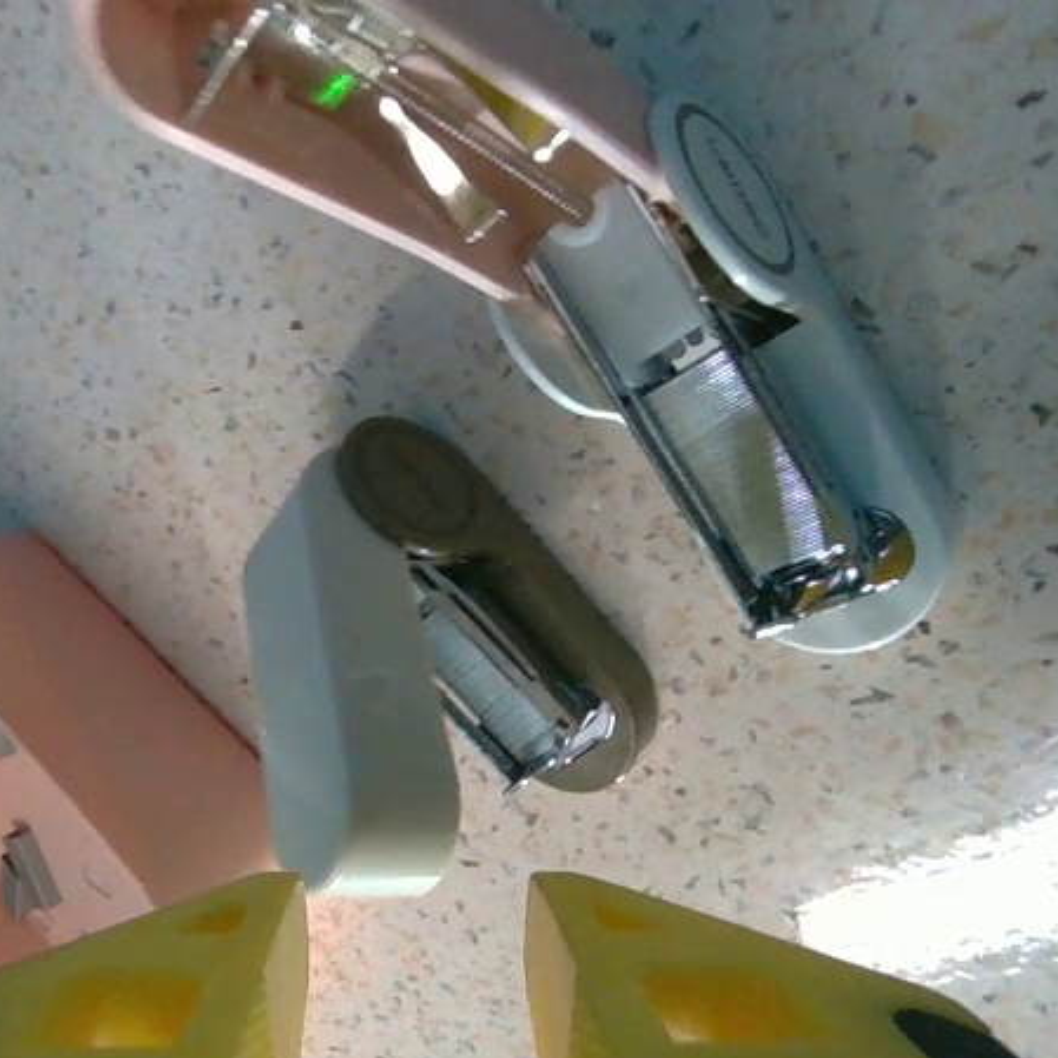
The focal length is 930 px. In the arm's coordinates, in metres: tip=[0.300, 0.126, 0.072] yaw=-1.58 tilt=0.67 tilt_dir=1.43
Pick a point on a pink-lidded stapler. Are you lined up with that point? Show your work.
Pink-lidded stapler: at (717, 389)
Where the gripper would land, going straight down: (666, 687)
Offset right in the image ≈ 0.009 m
Offset up in the image ≈ 0.048 m
Image right, in the arm's axes = (cos(yaw), sin(yaw)) = (cos(-1.58), sin(-1.58)) = (-0.009, -1.000)
Image up, in the arm's axes = (-sin(yaw), cos(yaw)) = (1.000, -0.009)
Move = offset right * image right + offset up * image up = 0.009 * (-0.009, -1.000) + 0.048 * (1.000, -0.009) = (0.048, -0.009) m
New position = tip + move = (0.300, 0.126) + (0.048, -0.009) = (0.348, 0.117) m
Length of the move = sqrt(0.048^2 + (-0.009)^2) = 0.049 m
Lined up (within 0.02 m)? 0.049 >= 0.02, so no
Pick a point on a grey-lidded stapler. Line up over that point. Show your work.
Grey-lidded stapler: at (364, 672)
Where the gripper would land, going straight down: (666, 687)
Offset right in the image ≈ -0.024 m
Offset up in the image ≈ 0.012 m
Image right, in the arm's axes = (cos(yaw), sin(yaw)) = (cos(-1.58), sin(-1.58)) = (-0.009, -1.000)
Image up, in the arm's axes = (-sin(yaw), cos(yaw)) = (1.000, -0.009)
Move = offset right * image right + offset up * image up = -0.024 * (-0.009, -1.000) + 0.012 * (1.000, -0.009) = (0.012, 0.024) m
New position = tip + move = (0.300, 0.126) + (0.012, 0.024) = (0.312, 0.150) m
Length of the move = sqrt(0.012^2 + 0.024^2) = 0.027 m
Already lined up (within 0.02 m)? 0.027 >= 0.02, so no
